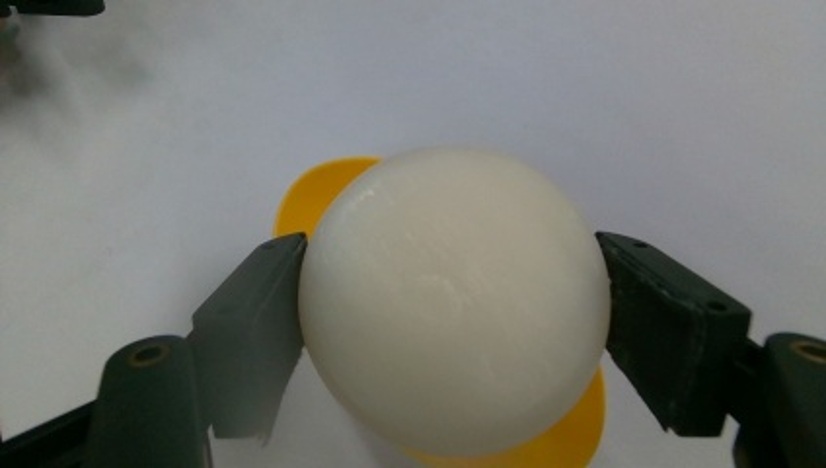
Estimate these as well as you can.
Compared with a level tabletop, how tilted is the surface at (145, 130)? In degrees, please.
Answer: 0
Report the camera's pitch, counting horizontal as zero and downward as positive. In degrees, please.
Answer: 67
